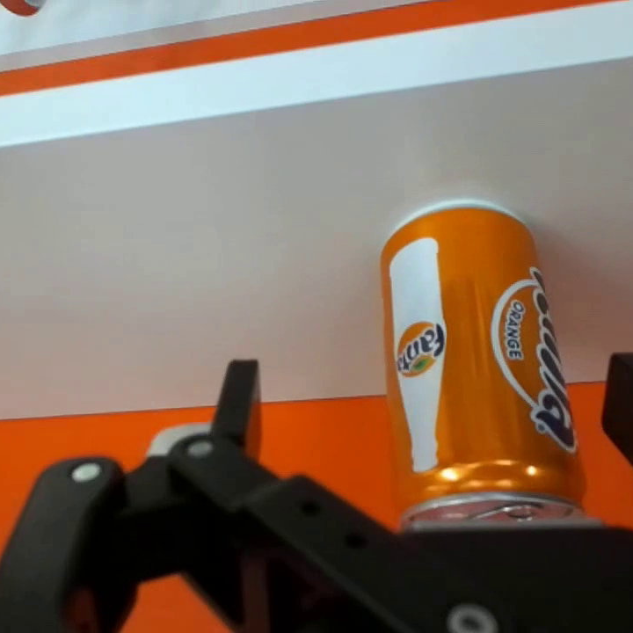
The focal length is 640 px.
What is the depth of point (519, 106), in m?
0.191
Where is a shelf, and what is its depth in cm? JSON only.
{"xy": [51, 265], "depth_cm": 26.1}
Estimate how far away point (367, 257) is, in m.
0.251
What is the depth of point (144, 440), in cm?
37.1
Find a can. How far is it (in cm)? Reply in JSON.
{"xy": [469, 352], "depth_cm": 18.5}
